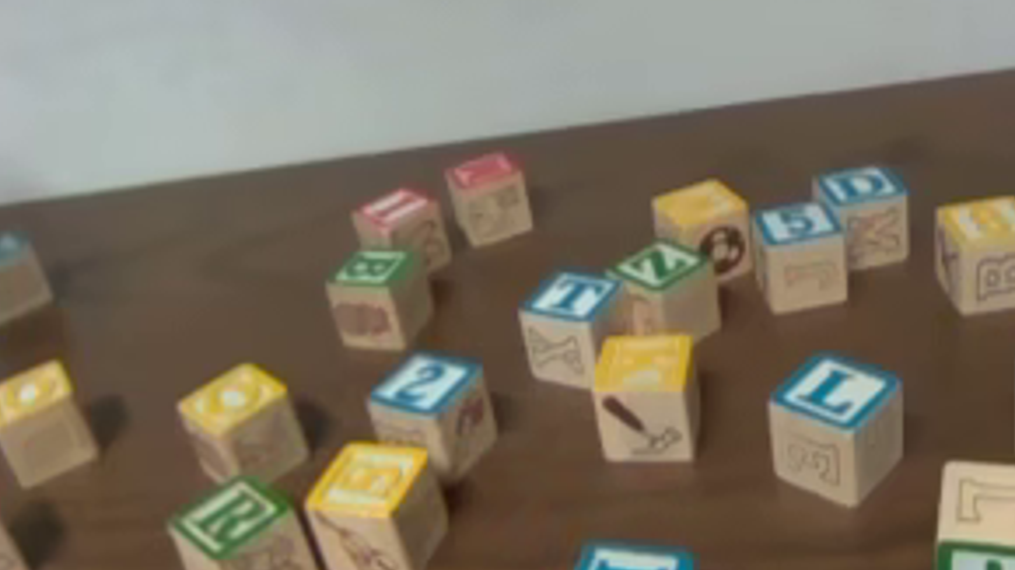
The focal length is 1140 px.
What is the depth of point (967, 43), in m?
0.597
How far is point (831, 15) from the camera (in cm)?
59.2
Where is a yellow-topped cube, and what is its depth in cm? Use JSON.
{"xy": [379, 505], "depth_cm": 33.2}
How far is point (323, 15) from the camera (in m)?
0.598
